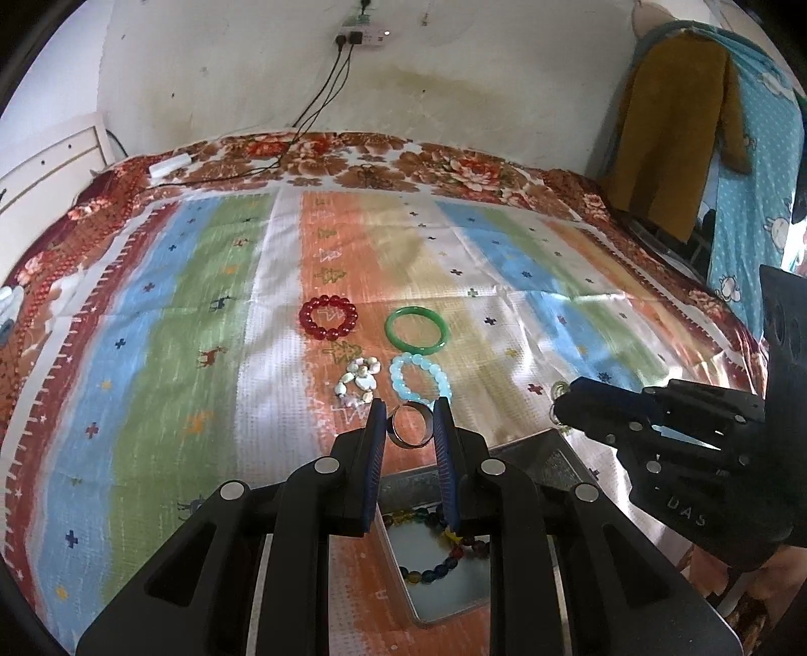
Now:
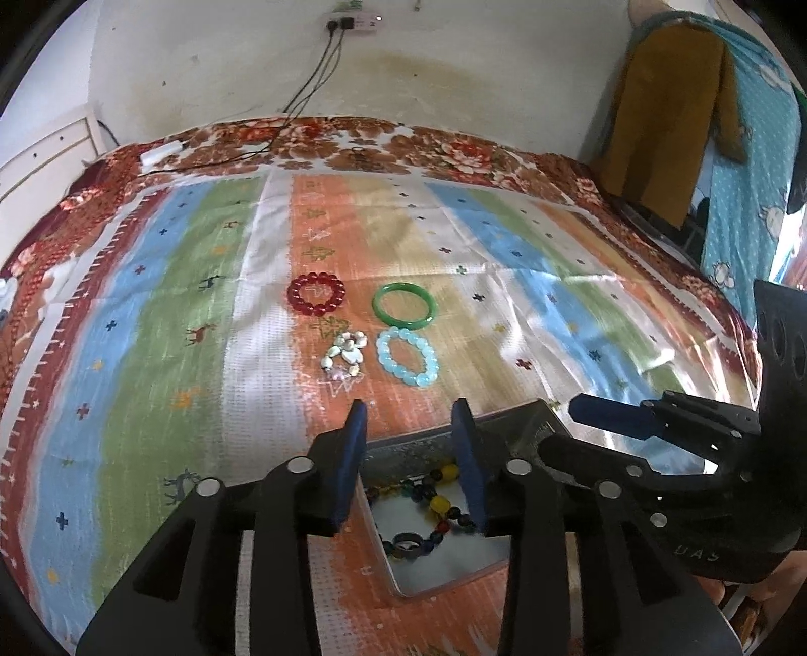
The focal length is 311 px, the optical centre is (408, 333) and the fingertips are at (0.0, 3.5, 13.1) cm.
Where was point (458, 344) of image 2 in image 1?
[471, 370]
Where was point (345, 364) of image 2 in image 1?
[359, 390]
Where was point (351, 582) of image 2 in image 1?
[367, 606]
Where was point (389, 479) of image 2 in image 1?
[404, 507]
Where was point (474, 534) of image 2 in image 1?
[487, 559]
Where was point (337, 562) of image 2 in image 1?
[353, 588]
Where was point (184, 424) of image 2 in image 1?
[198, 449]
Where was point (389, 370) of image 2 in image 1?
[402, 396]
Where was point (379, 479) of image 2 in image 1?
[394, 507]
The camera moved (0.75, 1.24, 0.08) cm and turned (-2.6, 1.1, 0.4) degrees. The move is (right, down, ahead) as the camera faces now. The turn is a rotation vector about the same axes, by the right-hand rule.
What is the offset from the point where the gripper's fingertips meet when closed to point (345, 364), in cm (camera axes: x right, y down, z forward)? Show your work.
Same point in image 1: (359, 390)
Lens distortion: too large to triangulate
Depth ≈ 28.3 cm
Right of the camera = (x - centre x) · depth / focal length = (345 - 408) · 28.3 / 311 = -5.7 cm
Down from the camera = (y - centre y) · depth / focal length = (364 - 333) · 28.3 / 311 = 2.8 cm
Offset = (right, down, depth) - fingertips = (-5.7, 2.8, 28.3) - (0.0, 3.5, 13.1) = (-5.7, -0.7, 15.2) cm
Is that point where the fingertips would close? no
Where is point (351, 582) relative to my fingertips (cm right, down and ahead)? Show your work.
Same point in image 1: (367, 606)
Lens distortion: too large to triangulate
Depth ≈ 14.7 cm
Right of the camera ≈ -3.6 cm
Down from the camera ≈ 15.8 cm
Offset = (right, down, depth) - fingertips = (-3.6, 15.8, 14.7) - (0.0, 3.5, 13.1) = (-3.6, 12.3, 1.6) cm
Is that point where the fingertips would close? no
